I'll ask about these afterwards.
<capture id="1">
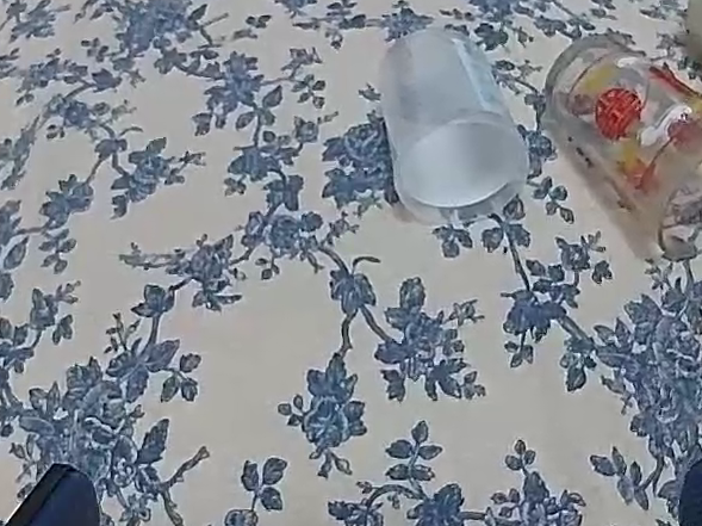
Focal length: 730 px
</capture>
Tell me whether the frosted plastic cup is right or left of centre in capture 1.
right
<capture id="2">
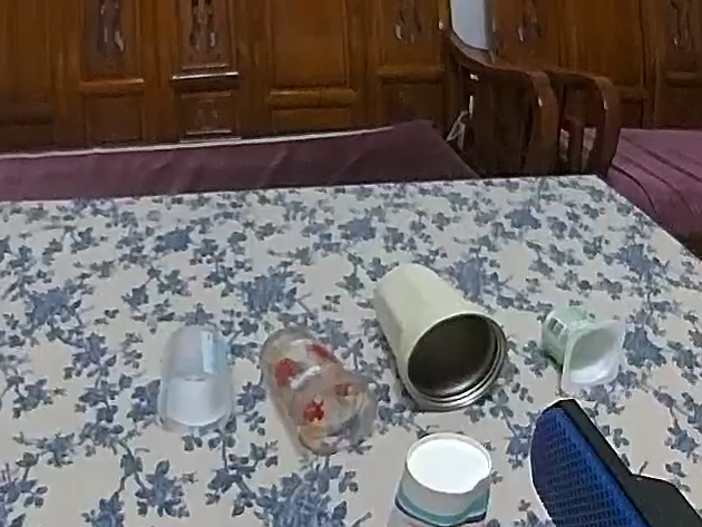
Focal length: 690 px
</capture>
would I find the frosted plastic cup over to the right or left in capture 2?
left
